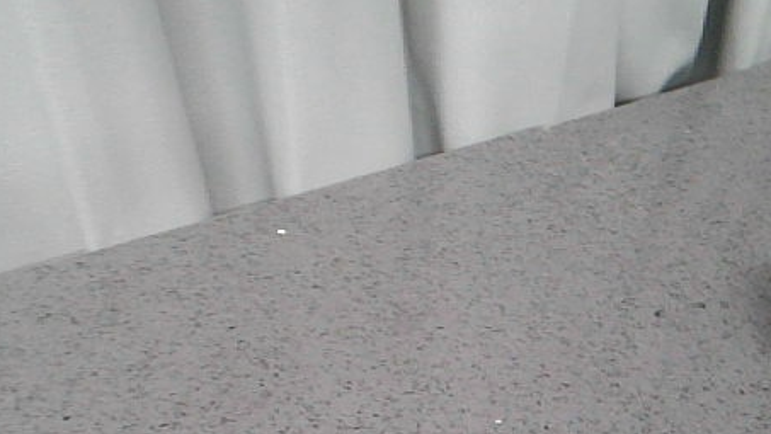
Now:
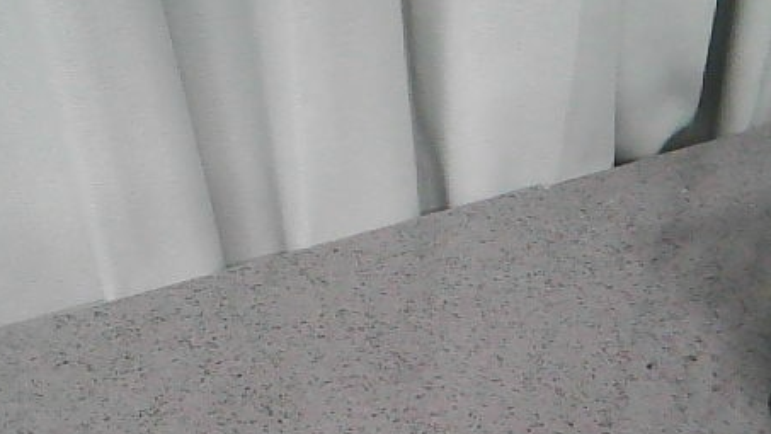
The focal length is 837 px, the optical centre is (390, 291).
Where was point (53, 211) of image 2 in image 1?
[30, 156]
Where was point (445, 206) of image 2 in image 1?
[440, 149]
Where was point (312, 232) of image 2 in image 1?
[302, 177]
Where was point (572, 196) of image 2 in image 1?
[573, 139]
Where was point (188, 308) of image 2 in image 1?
[175, 258]
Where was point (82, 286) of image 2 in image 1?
[63, 236]
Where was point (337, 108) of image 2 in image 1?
[330, 44]
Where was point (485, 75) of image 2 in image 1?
[485, 9]
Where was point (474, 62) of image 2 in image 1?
out of view
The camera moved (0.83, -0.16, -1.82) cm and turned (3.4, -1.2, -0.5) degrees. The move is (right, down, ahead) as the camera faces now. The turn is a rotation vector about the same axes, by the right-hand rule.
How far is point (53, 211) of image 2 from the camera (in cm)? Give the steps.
In image 1: (30, 156)
Lens distortion: small
With the camera's turn undone = (30, 156) rotated by (-3.4, 1.2, 0.5) degrees = (54, 204)
Disparity in y = 204 - 211 = -7 px, too small to triangulate
Estimated depth ~ 43.9 cm
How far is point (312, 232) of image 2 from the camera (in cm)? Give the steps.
In image 1: (302, 177)
Lens distortion: small
With the camera's turn undone = (302, 177) rotated by (-3.4, 1.2, 0.5) degrees = (321, 227)
Disparity in x = 321 - 312 = 9 px, too small to triangulate
Estimated depth ~ 51.1 cm
